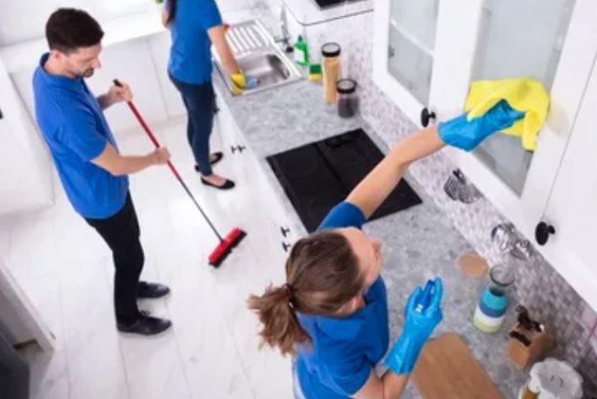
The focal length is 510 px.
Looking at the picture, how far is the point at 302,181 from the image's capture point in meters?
2.22

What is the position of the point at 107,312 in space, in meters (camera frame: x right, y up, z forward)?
(-1.06, -0.62, 2.85)

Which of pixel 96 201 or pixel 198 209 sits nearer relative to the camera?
pixel 96 201

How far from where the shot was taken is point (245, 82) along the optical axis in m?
2.92

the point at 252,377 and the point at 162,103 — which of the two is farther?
the point at 162,103

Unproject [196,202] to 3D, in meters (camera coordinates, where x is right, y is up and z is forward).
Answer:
(-0.65, -0.02, 3.28)

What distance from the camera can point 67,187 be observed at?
2.07 m

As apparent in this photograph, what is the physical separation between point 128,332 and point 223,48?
156 centimetres

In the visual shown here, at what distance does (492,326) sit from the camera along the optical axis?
1652 millimetres

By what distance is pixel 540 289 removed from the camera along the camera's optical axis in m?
1.62

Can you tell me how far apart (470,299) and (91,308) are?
208 centimetres

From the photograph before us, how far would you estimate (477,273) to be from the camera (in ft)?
6.00

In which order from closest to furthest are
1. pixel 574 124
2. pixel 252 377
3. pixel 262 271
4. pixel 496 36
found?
pixel 574 124 < pixel 496 36 < pixel 252 377 < pixel 262 271

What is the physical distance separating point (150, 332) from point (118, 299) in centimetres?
26

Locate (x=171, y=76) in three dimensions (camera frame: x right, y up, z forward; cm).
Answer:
(-74, 72, 296)

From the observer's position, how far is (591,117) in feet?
2.78

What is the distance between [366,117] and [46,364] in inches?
80.7

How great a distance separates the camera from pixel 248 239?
125 inches

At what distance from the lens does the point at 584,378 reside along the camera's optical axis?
1.53 meters

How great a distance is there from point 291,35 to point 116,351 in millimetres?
2108

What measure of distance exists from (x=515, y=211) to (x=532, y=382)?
581mm

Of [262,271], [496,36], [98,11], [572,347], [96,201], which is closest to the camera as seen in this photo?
[496,36]

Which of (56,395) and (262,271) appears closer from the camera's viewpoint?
(56,395)
